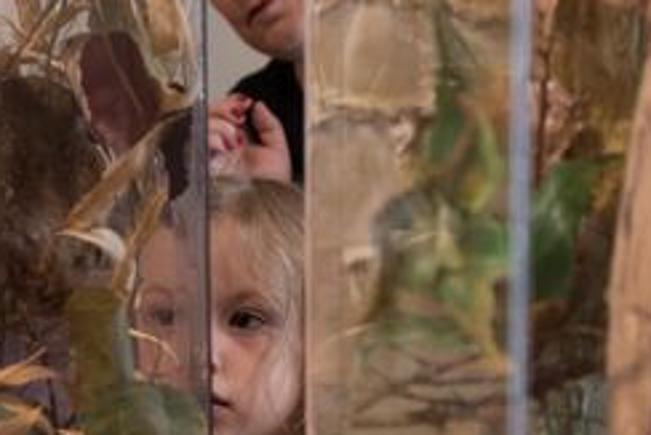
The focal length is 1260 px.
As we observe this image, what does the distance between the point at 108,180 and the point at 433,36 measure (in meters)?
0.36

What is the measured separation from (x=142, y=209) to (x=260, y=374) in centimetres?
39

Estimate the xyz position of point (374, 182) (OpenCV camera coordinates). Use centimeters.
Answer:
(3, -2, 71)

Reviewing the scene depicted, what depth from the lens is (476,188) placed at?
1.97 feet

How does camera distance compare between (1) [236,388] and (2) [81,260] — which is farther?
(1) [236,388]

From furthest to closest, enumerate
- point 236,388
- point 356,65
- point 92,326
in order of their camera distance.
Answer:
1. point 236,388
2. point 92,326
3. point 356,65

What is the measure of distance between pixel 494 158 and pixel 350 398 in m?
0.20

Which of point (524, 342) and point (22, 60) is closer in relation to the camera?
point (524, 342)

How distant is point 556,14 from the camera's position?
636 mm

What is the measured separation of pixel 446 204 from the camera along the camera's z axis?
622 mm

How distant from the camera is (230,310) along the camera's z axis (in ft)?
4.27

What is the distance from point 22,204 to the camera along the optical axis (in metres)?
0.97

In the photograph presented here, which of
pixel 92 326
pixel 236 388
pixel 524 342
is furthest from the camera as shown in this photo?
pixel 236 388

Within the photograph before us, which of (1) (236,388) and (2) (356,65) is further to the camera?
(1) (236,388)

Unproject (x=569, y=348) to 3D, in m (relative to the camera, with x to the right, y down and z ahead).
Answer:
(0.11, 0.06, 0.60)

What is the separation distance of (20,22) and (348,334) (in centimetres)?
44

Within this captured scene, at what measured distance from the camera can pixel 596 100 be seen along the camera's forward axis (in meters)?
0.64

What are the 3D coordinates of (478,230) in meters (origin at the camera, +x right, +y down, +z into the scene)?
(0.07, 0.01, 0.59)

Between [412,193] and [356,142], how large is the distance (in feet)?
0.29

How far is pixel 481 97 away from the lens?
2.05 feet

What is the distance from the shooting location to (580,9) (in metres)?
0.63

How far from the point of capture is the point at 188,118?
1008 millimetres

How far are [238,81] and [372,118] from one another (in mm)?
807
